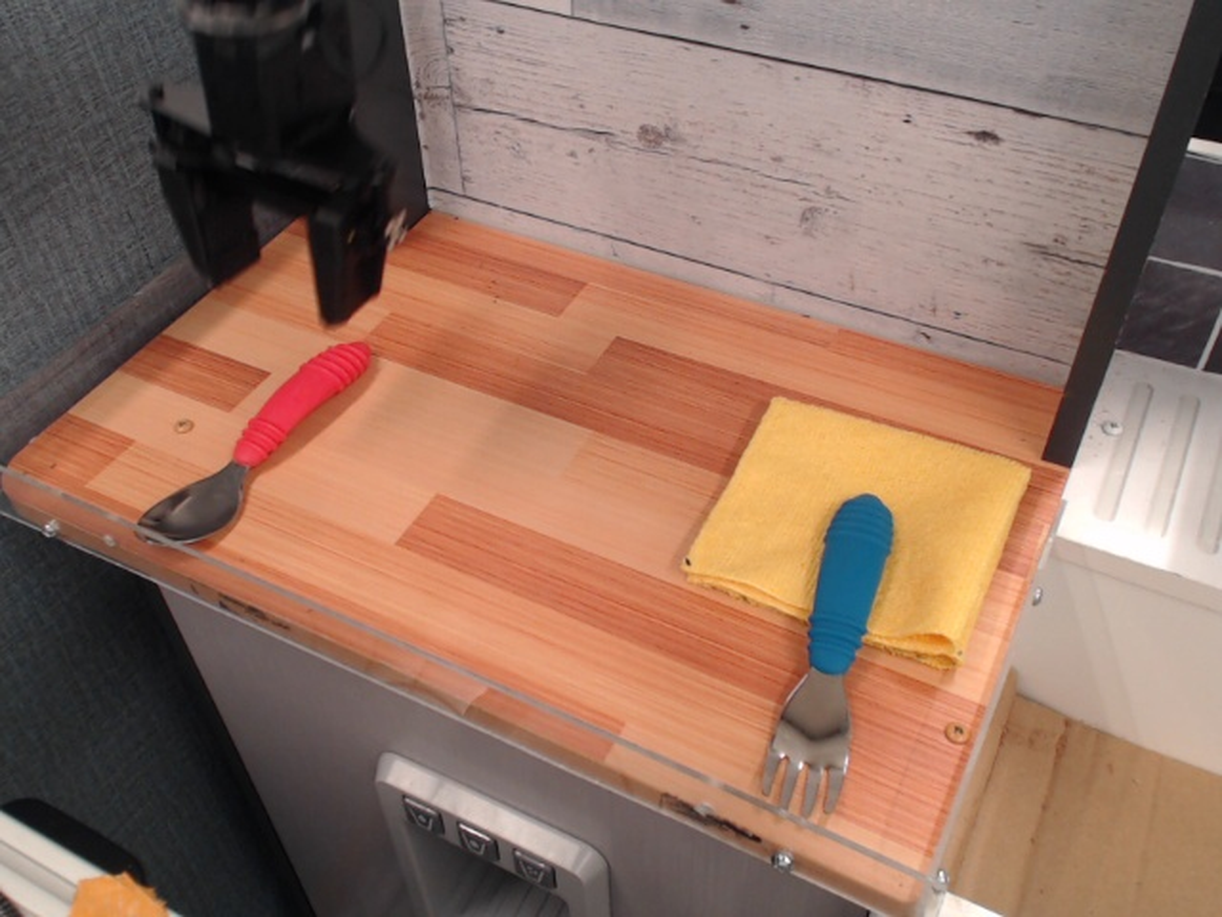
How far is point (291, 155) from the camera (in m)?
0.381
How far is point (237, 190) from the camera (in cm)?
40.9
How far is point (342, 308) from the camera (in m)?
0.411
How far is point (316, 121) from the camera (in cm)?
39.2
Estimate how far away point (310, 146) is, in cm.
38.6
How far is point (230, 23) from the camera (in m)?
0.347
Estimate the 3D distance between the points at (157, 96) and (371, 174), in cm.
9.1
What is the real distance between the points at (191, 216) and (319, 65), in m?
0.076
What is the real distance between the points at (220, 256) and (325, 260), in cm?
6.3
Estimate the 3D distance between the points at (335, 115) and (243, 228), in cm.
6.8
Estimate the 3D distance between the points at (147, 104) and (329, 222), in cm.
8.1
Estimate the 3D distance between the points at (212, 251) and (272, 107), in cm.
8.0
